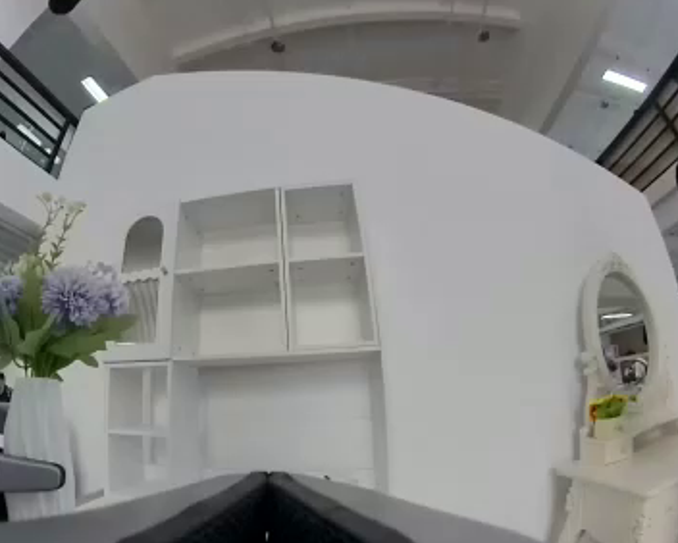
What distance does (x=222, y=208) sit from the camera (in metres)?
1.153

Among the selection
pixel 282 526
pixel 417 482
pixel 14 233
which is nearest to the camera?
pixel 282 526

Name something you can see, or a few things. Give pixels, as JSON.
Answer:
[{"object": "vase", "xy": [41, 420]}]

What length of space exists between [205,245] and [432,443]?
128.0cm

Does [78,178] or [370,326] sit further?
[78,178]

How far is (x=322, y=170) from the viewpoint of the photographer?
1.441 metres

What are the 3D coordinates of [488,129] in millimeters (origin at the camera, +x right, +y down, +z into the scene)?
(880, -838, 1659)

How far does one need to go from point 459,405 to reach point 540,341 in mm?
470

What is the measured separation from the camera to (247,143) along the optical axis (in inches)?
59.88

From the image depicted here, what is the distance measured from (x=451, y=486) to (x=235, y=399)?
92.8 centimetres

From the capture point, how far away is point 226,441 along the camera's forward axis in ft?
3.117

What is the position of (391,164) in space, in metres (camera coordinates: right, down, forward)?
(0.267, -0.527, 1.470)

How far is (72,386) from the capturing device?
1.049 metres

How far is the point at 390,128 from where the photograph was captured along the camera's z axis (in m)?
1.584

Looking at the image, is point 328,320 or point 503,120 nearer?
point 328,320

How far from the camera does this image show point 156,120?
1.659 metres

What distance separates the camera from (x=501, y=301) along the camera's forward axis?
1219 millimetres

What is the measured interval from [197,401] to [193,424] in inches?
3.79
